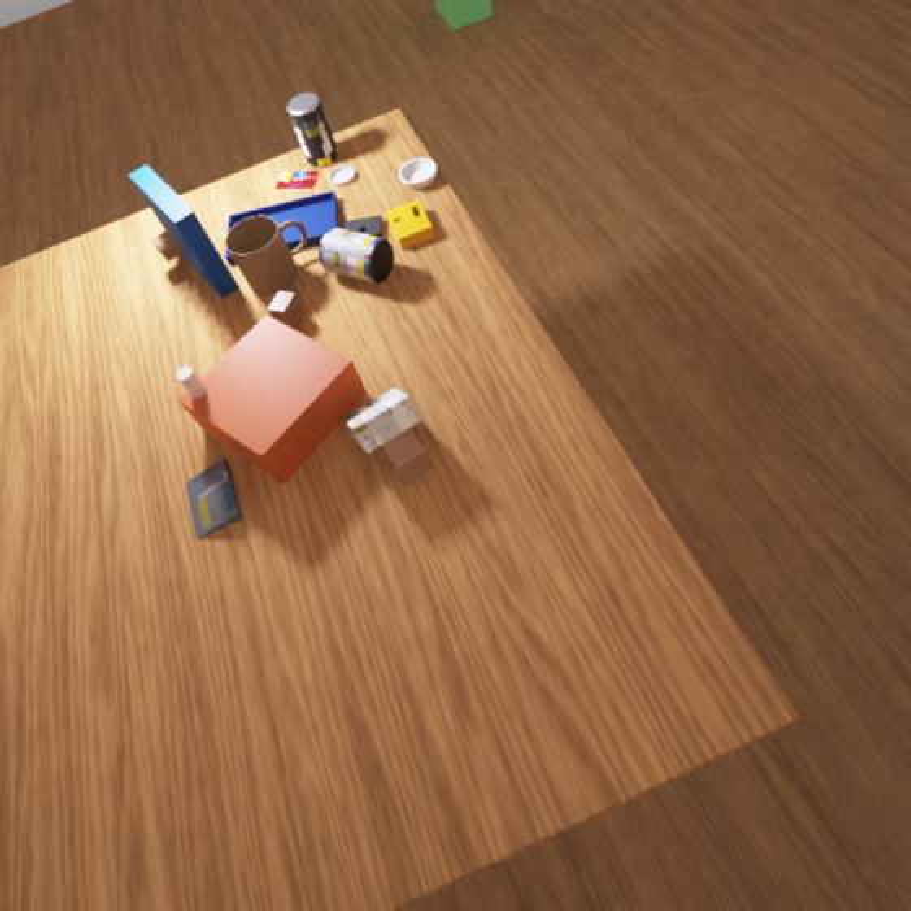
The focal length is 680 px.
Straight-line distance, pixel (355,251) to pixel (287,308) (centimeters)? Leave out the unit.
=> 14.7
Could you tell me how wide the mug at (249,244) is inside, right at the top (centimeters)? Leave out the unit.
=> 9.2
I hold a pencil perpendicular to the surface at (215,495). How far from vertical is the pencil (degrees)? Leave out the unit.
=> 16
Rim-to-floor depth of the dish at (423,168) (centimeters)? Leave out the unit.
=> 1.7
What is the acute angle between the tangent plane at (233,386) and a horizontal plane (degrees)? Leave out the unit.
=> 0
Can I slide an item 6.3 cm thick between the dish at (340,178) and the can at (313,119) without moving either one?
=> Nope
